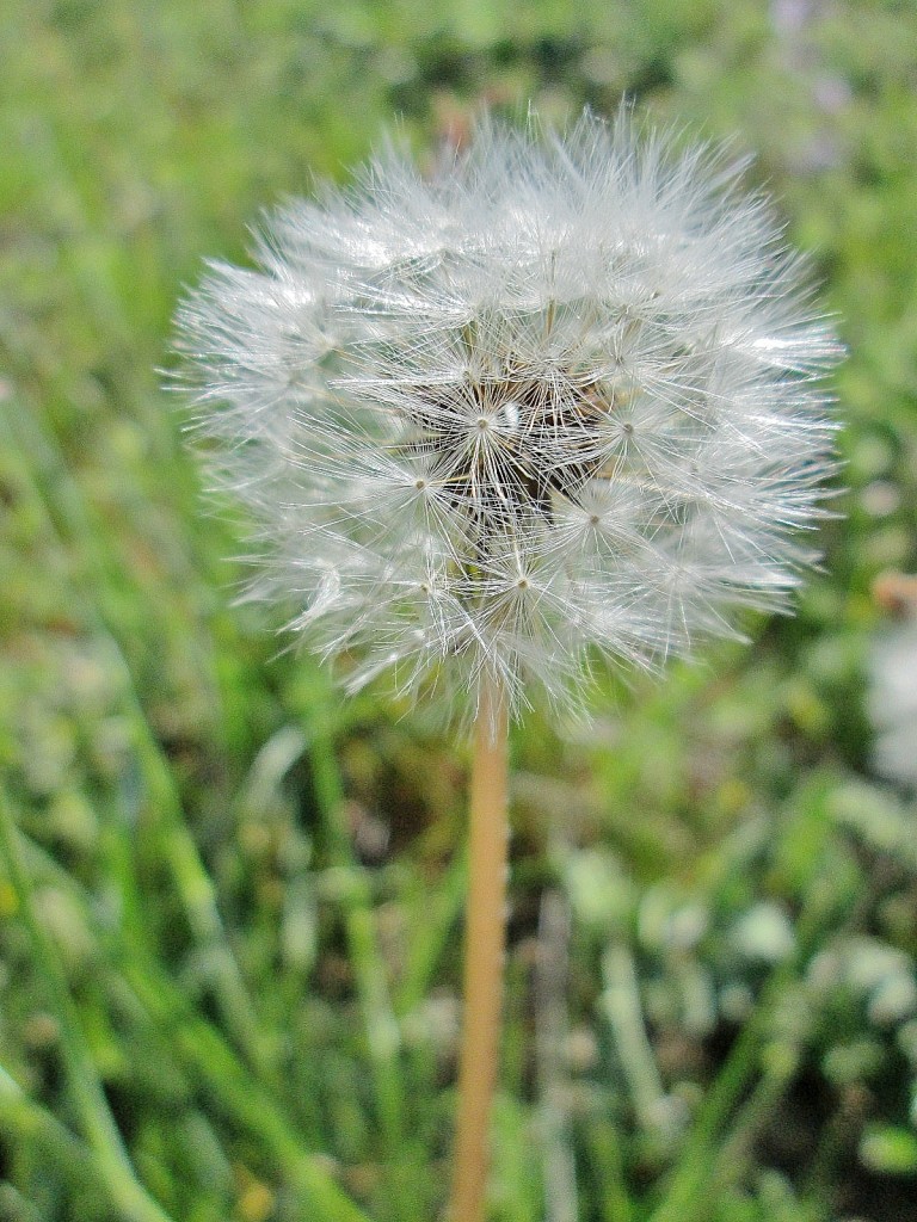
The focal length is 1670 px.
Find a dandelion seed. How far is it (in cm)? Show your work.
Position in the image: (522, 409)
Edge pixels: (204, 434), (816, 380)
Apparent size = √((816 − 204)² + (434 − 380)²) = 614 px
True size ≈ 4.2 cm
Distance from the camera = focal length × true size ÷ apparent size = 1670 × 4.2 ÷ 614 = 11.4 cm
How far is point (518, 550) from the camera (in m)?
0.109
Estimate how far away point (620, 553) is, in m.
0.113
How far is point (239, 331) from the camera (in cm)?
12.0
